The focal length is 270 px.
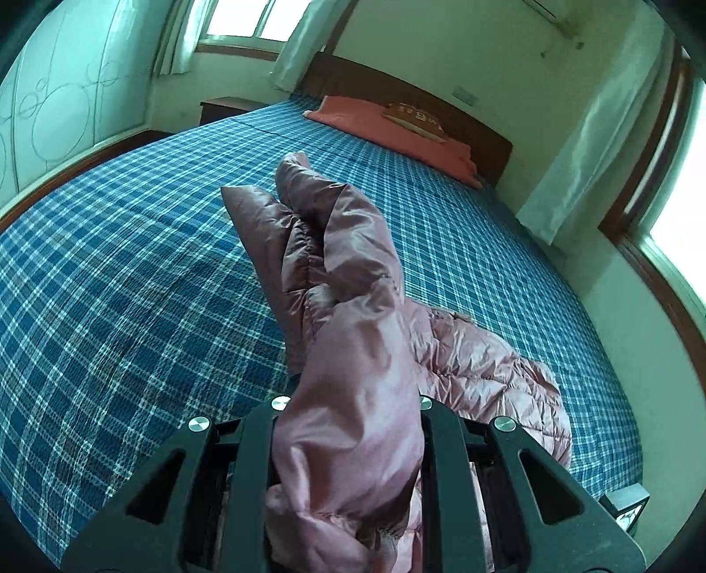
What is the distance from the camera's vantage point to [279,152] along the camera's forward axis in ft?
2.077

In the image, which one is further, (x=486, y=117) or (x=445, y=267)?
(x=486, y=117)

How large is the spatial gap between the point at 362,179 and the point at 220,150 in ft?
1.230

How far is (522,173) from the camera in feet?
4.500

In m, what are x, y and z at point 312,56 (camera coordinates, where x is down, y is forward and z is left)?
(-1.387, 1.197, 0.243)

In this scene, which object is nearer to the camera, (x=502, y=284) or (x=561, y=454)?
(x=561, y=454)

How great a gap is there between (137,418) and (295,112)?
53.80 inches

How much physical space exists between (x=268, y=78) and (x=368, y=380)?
1824 mm

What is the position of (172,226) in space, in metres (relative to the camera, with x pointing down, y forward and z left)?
(-0.081, 0.302, 0.239)

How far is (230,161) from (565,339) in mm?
878

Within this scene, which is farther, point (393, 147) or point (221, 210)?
point (393, 147)

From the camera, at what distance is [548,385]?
323 millimetres

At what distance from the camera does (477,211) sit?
37.17 inches

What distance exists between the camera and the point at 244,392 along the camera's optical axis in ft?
0.681

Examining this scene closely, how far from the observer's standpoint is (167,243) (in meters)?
0.279

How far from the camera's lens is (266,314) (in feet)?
0.900

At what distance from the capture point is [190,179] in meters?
0.398

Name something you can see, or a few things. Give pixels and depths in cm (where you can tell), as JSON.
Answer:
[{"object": "nightstand", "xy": [225, 108], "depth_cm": 122.7}, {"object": "bed", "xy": [110, 264]}, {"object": "pale wardrobe", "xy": [57, 102]}, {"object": "jacket", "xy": [344, 247]}]
